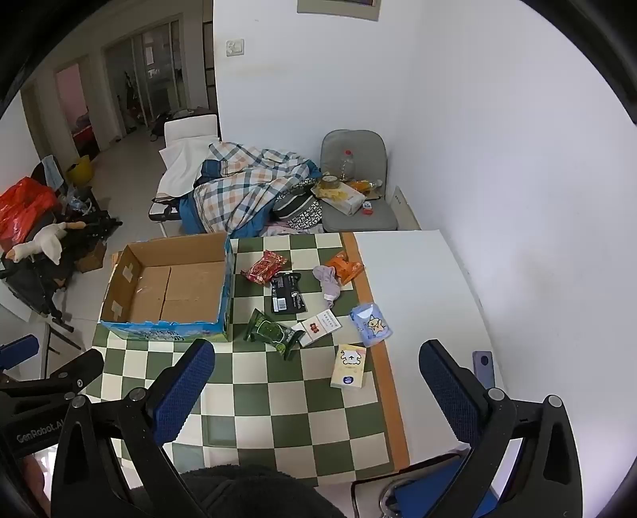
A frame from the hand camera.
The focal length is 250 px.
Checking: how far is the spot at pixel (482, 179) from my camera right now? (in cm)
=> 60.8 centimetres
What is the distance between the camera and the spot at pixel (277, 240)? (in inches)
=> 28.9 inches
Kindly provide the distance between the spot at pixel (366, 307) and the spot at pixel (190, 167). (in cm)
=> 127.7 centimetres
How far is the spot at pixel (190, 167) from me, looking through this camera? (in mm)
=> 1220 millimetres
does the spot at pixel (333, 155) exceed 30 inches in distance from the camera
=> Yep
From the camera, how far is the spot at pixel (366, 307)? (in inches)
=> 23.4 inches
